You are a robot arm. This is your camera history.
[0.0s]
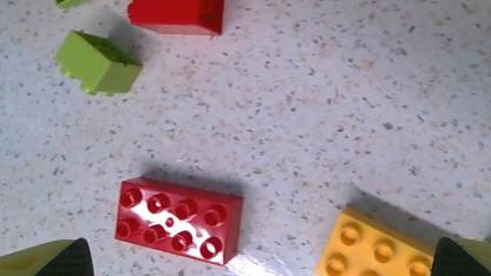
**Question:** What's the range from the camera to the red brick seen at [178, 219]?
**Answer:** 23.1 cm.

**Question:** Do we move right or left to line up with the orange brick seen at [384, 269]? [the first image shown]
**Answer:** Right.

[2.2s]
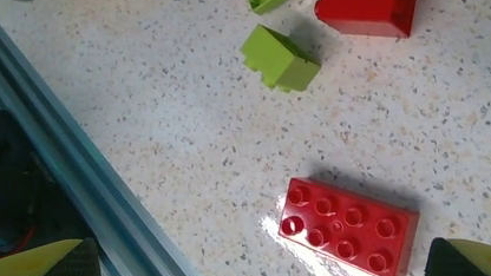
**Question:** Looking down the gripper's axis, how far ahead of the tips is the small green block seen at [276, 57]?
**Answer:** 15.9 cm.

